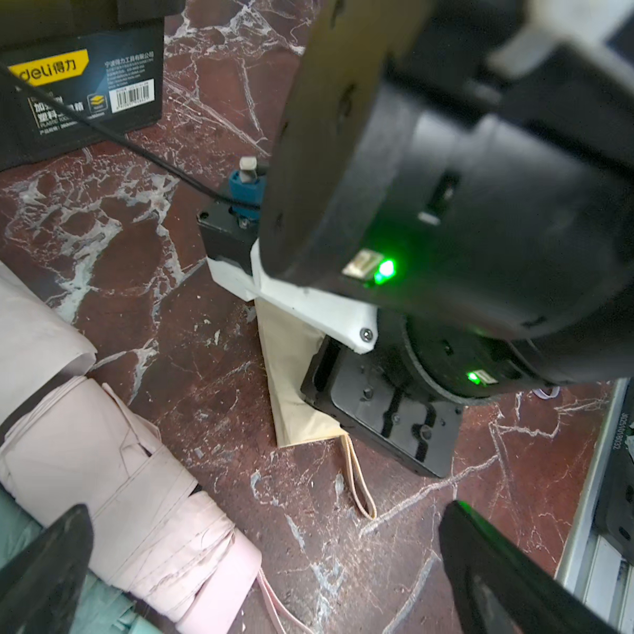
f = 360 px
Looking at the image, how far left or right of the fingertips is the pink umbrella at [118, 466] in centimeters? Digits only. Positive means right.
-8.3

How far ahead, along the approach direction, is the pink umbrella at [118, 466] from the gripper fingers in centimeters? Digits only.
7.8

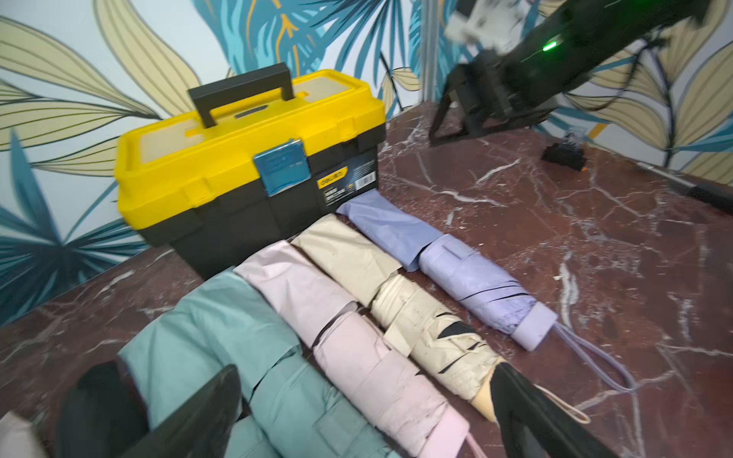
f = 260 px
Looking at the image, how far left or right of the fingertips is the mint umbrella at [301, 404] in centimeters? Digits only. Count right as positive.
-5.9

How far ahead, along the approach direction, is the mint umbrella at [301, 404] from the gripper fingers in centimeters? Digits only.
7.9

